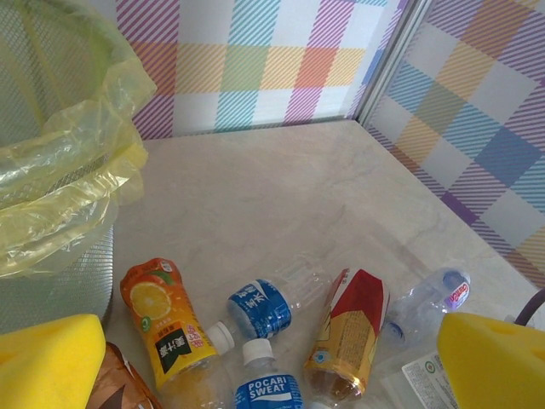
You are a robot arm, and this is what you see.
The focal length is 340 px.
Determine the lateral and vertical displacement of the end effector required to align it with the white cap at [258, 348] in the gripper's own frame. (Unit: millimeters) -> The in-plane displacement from the gripper axis to the white cap at [258, 348] amounts to 10 mm to the left and 209 mm down.
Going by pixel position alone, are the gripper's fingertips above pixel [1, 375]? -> Yes.
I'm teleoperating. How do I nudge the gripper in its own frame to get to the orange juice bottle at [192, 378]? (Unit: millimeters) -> Shift 68 mm to the left, 198 mm down and 132 mm forward.
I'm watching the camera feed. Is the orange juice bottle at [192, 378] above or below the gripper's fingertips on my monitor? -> In the shot, the orange juice bottle at [192, 378] is below the gripper's fingertips.
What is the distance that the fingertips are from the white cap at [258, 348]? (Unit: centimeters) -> About 27.2 cm straight-line.
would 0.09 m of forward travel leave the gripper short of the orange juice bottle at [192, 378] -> Yes.
